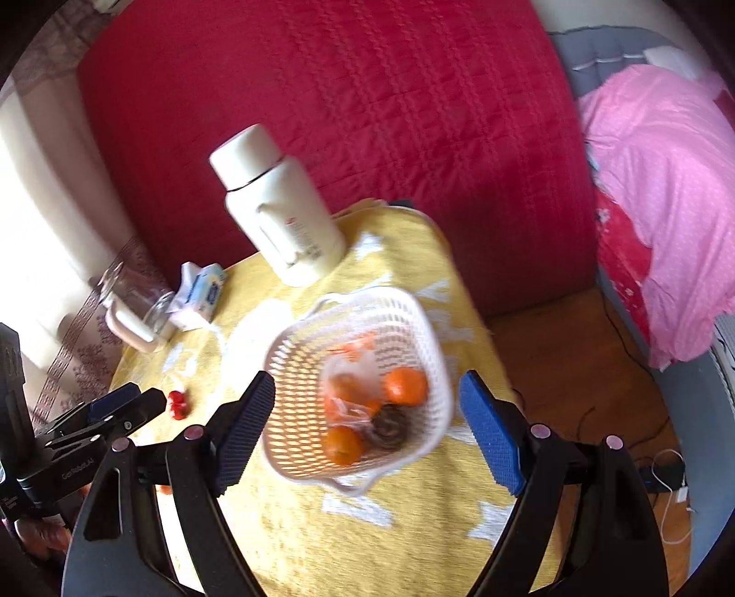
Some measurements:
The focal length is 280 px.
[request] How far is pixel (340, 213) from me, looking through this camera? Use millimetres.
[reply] 510
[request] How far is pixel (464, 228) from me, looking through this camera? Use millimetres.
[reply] 853
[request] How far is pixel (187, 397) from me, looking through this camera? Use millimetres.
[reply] 377
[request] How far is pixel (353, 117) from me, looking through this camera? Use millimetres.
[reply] 709
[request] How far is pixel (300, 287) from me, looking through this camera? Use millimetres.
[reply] 437
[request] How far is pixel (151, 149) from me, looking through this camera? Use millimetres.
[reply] 722
